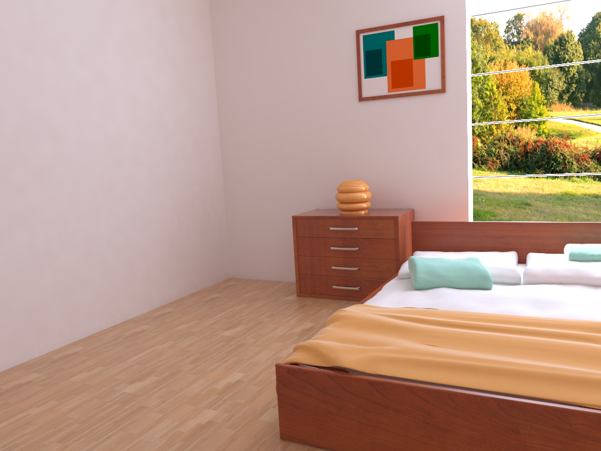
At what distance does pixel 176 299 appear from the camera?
4062 mm

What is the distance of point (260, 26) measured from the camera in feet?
13.8

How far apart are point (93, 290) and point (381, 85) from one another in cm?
246

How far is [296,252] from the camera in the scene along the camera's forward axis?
12.8 feet

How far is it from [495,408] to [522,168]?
14.2 ft

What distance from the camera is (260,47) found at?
4251 millimetres

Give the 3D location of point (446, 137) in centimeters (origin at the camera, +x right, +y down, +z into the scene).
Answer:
(103, -63, 369)

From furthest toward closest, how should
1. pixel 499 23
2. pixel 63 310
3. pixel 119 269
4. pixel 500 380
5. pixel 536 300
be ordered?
pixel 499 23, pixel 119 269, pixel 63 310, pixel 536 300, pixel 500 380

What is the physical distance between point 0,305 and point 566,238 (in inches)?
130

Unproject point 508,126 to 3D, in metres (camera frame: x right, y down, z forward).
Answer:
(2.15, -1.02, 5.39)

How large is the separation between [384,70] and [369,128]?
0.43 m

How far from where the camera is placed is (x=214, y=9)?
439 cm

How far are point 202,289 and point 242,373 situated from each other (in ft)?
6.06

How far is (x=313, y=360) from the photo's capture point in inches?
76.2

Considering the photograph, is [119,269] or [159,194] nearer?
[119,269]

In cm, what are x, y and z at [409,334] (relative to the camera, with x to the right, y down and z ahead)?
(44, 44, 208)

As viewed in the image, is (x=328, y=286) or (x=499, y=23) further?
(x=499, y=23)

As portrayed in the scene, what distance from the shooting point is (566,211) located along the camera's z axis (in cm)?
529

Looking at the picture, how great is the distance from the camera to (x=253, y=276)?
15.1 ft

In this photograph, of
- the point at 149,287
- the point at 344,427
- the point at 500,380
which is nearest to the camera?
the point at 500,380

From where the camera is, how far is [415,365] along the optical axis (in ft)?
5.91

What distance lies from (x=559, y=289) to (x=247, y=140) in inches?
107
